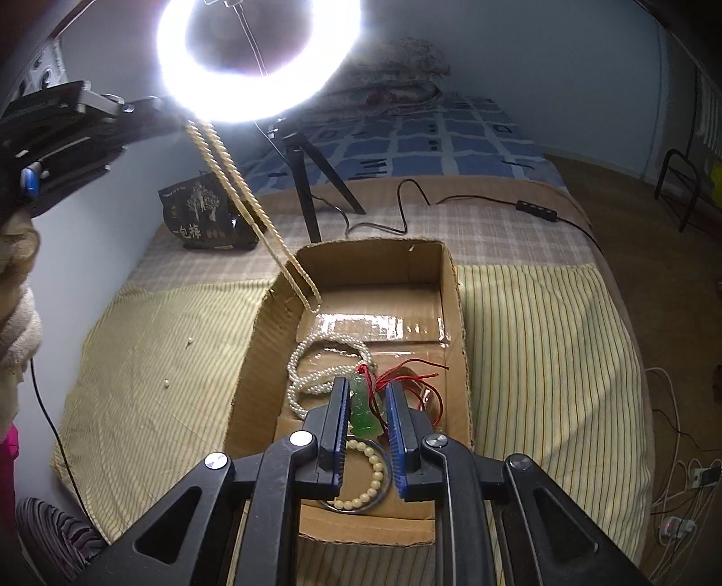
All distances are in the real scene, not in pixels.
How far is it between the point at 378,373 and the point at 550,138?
5.618 feet

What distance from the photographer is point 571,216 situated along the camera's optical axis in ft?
1.134

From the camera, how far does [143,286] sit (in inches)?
18.42

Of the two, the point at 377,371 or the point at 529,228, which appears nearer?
the point at 377,371

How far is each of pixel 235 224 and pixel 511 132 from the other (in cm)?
83.6

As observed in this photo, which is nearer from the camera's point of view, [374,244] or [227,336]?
[374,244]

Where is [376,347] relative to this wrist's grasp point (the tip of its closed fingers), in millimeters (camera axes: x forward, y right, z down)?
(144, 12, -3)

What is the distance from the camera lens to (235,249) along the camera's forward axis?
17.62 inches

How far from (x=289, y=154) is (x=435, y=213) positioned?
23.0 cm

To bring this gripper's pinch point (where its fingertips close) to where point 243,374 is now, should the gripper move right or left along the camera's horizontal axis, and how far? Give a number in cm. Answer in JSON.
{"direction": "left", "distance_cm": 10.3}

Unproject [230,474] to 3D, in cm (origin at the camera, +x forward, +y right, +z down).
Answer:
(6.4, -3.8, 4.7)

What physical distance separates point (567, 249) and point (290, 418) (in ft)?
1.330

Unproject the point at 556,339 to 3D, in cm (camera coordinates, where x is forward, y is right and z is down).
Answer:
(23.4, 19.7, 2.6)

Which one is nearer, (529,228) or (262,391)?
(262,391)

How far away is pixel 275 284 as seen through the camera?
0.894ft

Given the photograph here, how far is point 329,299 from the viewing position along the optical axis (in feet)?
1.047

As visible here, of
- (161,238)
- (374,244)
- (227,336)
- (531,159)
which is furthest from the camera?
(161,238)

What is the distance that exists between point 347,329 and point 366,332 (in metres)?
0.020

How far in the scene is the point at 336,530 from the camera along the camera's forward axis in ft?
0.484

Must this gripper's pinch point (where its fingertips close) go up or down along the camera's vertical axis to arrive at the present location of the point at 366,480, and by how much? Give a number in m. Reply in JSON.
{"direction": "down", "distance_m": 0.100}

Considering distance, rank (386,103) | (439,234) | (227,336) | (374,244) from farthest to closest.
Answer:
1. (386,103)
2. (439,234)
3. (227,336)
4. (374,244)

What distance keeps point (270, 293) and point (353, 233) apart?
18.4cm

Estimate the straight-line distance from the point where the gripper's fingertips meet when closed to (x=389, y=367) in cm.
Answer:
13.3

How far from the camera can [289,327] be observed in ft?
0.952

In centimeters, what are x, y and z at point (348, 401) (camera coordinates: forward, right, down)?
(10.6, -0.6, 3.5)

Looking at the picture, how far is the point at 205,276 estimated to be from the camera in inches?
16.62

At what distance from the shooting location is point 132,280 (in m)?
0.502
